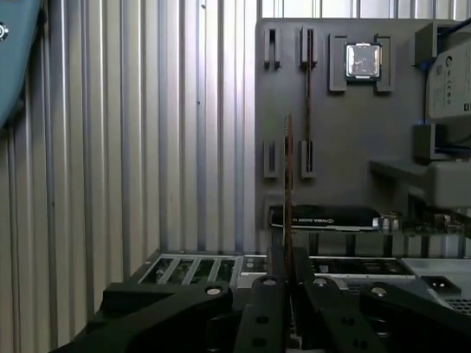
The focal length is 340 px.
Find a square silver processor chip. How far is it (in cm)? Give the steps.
Pixel: (362, 61)
Edge pixels: (363, 42), (363, 80)
Size in the image = 80 - 42 = 38 px
True size ≈ 3.7 cm
Distance from the camera = focal length * true size / size in the image = 340 * 3.7 / 38 = 33.1 cm
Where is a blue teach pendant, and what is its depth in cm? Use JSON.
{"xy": [7, 26], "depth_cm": 30.6}
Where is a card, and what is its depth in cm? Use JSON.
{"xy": [332, 220], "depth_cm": 27.9}
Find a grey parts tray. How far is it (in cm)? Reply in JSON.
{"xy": [332, 149], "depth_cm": 34.7}
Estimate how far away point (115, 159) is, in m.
0.349
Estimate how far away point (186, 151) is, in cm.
34.9
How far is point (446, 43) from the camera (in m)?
0.301
